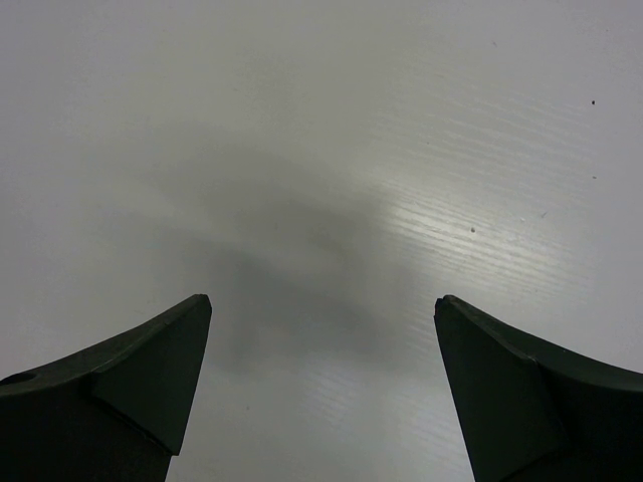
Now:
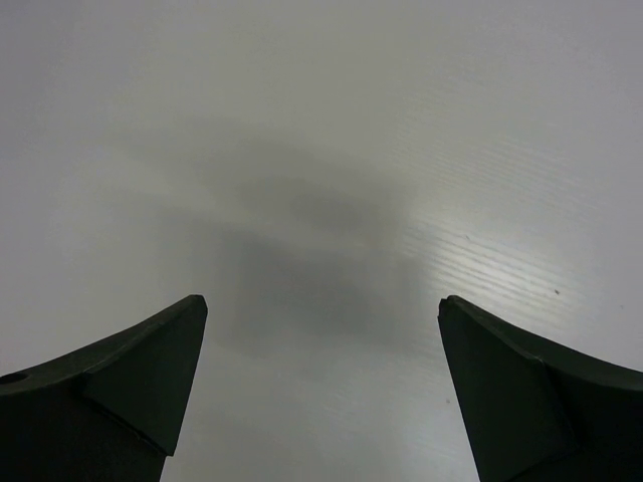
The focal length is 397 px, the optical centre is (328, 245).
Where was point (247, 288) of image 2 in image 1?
[246, 110]
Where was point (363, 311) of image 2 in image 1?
[376, 130]
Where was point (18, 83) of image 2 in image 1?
out of view
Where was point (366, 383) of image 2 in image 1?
[380, 211]
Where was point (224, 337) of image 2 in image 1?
[219, 168]
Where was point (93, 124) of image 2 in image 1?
out of view
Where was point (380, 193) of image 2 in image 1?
out of view
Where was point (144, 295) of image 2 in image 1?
[127, 125]
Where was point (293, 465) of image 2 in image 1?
[299, 311]
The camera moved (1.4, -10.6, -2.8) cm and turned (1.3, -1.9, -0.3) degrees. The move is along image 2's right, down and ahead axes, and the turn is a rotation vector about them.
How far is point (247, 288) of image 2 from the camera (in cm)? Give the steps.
Match in image 1: (246, 110)
Lens distortion: small
Corrected for the turn = (246, 110) rotated by (-1.3, 1.9, 0.3) degrees = (261, 120)
Disparity in y = 120 - 288 = -168 px
Pixels from centre = 120 - 245 = -125 px
Depth = (focal length × move down - pixels from centre × move ahead) / disparity = (397 × (-10.6) - (-125) × (-2.8)) / (-168) = (-4208.2 - 350) / (-168) = -4558.2 / (-168) = 27.1 cm
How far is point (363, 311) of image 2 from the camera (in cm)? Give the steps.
Match in image 1: (376, 130)
Lens distortion: small
Corrected for the turn = (376, 130) rotated by (-1.3, 1.9, 0.3) degrees = (390, 139)
Disparity in y = 139 - 311 = -172 px
Pixels from centre = 139 - 245 = -106 px
Depth = (focal length × move down - pixels from centre × move ahead) / disparity = (397 × (-10.6) - (-106) × (-2.8)) / (-172) = (-4208.2 - 296.8) / (-172) = -4505 / (-172) = 26.2 cm
